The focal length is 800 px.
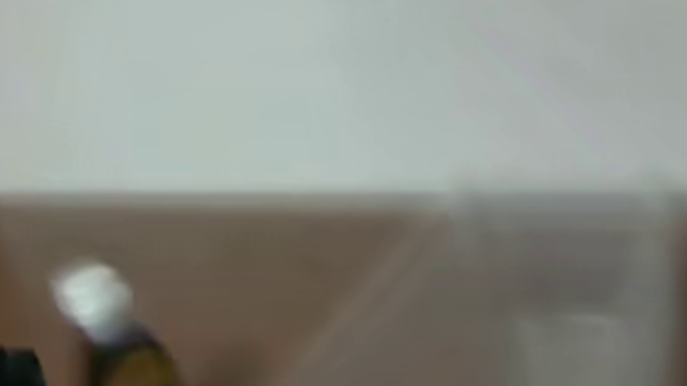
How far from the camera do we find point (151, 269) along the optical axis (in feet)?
2.40

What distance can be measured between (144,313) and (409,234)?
21.8cm

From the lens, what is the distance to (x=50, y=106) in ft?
3.23

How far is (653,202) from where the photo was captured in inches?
23.77

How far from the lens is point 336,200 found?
0.78 metres

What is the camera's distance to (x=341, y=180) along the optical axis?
0.79 meters

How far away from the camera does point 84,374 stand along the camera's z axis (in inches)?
18.25

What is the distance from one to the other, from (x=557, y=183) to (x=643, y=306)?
19.3 centimetres

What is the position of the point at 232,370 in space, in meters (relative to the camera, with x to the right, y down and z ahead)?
(-0.070, 0.115, 0.547)

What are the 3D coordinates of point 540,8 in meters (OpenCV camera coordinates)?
(0.154, -0.144, 0.603)

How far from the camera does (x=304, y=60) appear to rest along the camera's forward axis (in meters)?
0.75

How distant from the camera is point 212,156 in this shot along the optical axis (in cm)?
86.8

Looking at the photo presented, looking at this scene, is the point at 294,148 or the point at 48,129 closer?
the point at 294,148

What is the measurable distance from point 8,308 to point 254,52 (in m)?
0.31

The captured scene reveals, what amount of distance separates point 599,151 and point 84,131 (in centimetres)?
60.8

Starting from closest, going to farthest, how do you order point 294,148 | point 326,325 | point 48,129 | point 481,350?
point 481,350 < point 326,325 < point 294,148 < point 48,129

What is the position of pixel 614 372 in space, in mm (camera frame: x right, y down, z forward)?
(151, 100, 438)

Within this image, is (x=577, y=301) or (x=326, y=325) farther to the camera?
(x=326, y=325)

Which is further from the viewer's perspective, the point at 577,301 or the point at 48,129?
the point at 48,129

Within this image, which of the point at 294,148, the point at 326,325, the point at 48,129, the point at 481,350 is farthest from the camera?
the point at 48,129

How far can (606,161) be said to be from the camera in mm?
630

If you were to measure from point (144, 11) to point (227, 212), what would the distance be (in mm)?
226

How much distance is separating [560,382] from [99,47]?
0.65m
